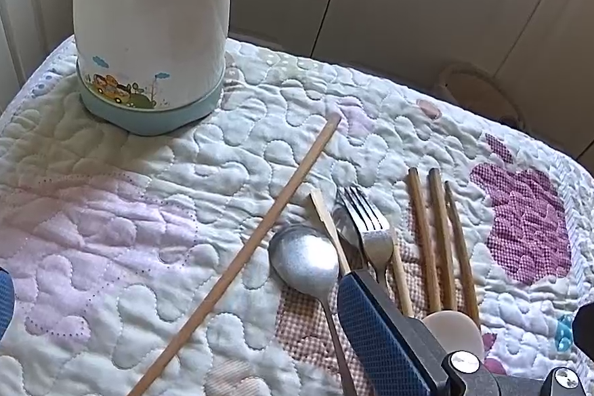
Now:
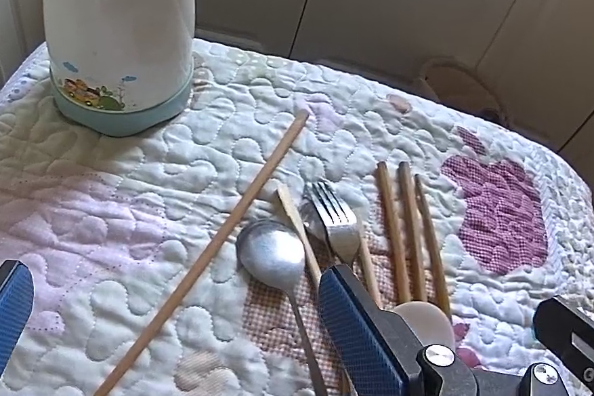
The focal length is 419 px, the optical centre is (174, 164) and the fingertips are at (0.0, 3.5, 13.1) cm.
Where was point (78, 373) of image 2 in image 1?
[104, 382]
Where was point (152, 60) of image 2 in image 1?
[186, 57]
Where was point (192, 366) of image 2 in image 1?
[223, 375]
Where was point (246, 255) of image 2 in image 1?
[279, 261]
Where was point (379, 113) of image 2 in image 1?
[409, 118]
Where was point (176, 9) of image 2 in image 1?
[211, 6]
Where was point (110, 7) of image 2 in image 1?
[144, 0]
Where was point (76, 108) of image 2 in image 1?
[105, 105]
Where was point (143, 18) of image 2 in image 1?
[179, 13]
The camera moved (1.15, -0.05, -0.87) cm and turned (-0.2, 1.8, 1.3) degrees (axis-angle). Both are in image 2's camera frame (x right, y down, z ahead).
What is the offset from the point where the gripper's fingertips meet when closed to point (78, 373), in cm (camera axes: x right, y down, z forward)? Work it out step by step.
Match in image 1: (104, 382)
Lens distortion: too large to triangulate
Estimated depth ≈ 19.5 cm
Right of the camera ≈ -5.0 cm
Down from the camera ≈ 10.9 cm
Offset = (right, down, depth) - fingertips = (-5.0, 10.9, 19.5) - (0.0, 3.5, 13.1) = (-5.0, 7.4, 6.4) cm
Between the fingers? no
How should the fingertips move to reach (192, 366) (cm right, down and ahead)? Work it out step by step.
Match in image 1: (223, 375)
Lens distortion: too large to triangulate
Estimated depth ≈ 20.1 cm
Right of the camera ≈ 1.0 cm
Down from the camera ≈ 10.5 cm
Offset = (right, down, depth) - fingertips = (1.0, 10.5, 20.1) - (0.0, 3.5, 13.1) = (1.0, 7.0, 7.0) cm
Between the fingers? no
